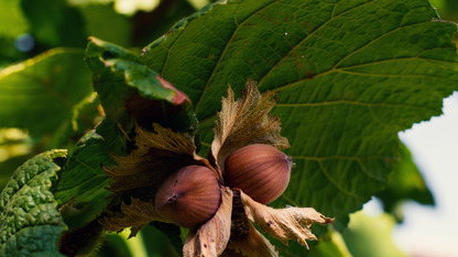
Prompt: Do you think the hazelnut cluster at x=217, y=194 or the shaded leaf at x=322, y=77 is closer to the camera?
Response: the hazelnut cluster

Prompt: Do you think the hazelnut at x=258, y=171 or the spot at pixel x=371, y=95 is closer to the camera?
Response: the hazelnut at x=258, y=171

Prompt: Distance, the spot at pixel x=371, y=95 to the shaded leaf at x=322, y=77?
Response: ~1.7cm

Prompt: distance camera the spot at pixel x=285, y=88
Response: ~28.3cm

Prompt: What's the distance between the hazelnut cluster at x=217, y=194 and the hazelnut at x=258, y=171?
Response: ~1.3cm

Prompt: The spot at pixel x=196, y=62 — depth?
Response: ~27.2cm

